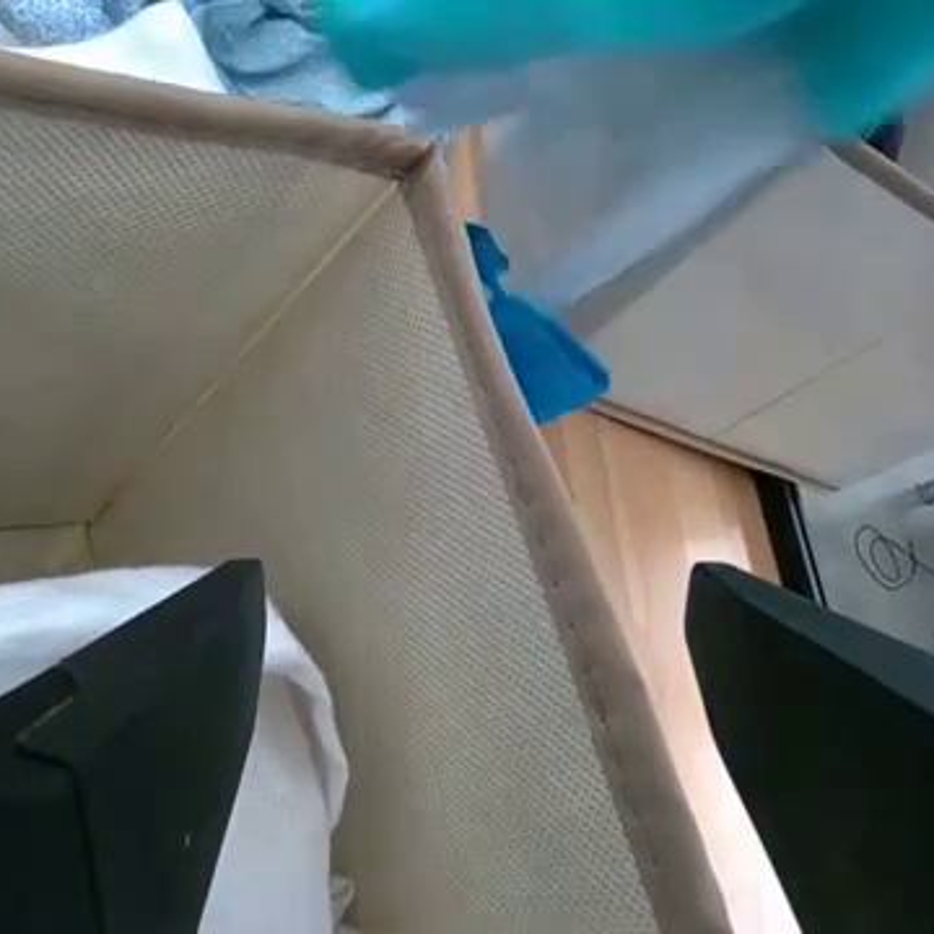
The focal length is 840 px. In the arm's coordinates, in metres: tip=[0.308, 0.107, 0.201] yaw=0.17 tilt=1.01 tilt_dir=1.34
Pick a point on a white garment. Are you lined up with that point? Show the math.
White garment: pixel (149, 50)
Where the gripper would land if lowered straight down: (315, 694)
Gap right in the picture: about -0.048 m
Gap up in the picture: about 0.219 m
Picture right, in the arm's axes = (cos(yaw), sin(yaw)) = (cos(0.17), sin(0.17)) = (0.986, 0.169)
Picture up, in the arm's axes = (-sin(yaw), cos(yaw)) = (-0.169, 0.986)
Move = gap right * picture right + gap up * picture up = -0.048 * (0.986, 0.169) + 0.219 * (-0.169, 0.986) = (-0.084, 0.208) m
New position = tip + move = (0.308, 0.107) + (-0.084, 0.208) = (0.224, 0.315) m
Distance to move = sqrt((-0.084)^2 + 0.208^2) = 0.224 m
Lined up (within 0.02 m)? 0.224 >= 0.02, so no
